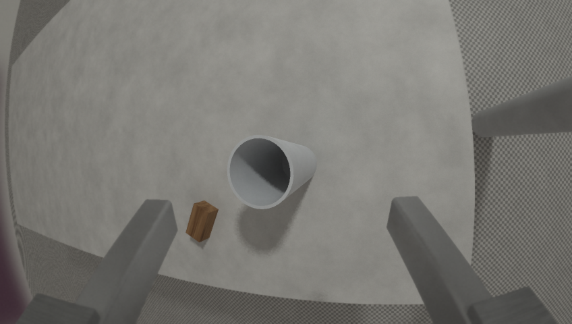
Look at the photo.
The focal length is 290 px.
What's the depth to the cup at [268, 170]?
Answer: 33.4 centimetres
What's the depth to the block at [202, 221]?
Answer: 39.3 centimetres
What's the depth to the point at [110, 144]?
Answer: 50.5 centimetres
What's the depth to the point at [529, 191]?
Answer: 76.0 centimetres
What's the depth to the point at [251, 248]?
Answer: 39.5 centimetres
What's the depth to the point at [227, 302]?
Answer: 125.5 centimetres
